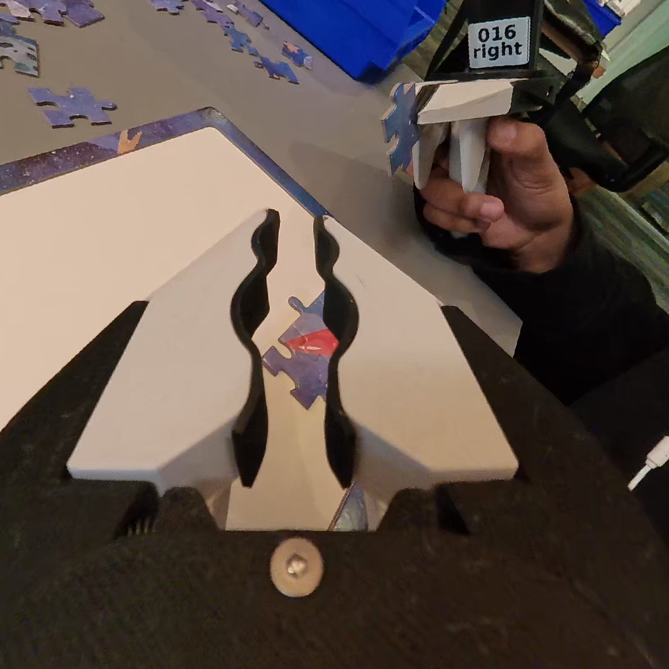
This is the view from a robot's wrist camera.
Looking at this photo, what's the depth of pixel [198, 101] in inches?
10.6

Where along the depth axis is pixel [174, 457], counting from the camera in inches?
2.7

what's the real distance pixel [305, 446] to pixel [641, 338]
I need it in inches.
11.6

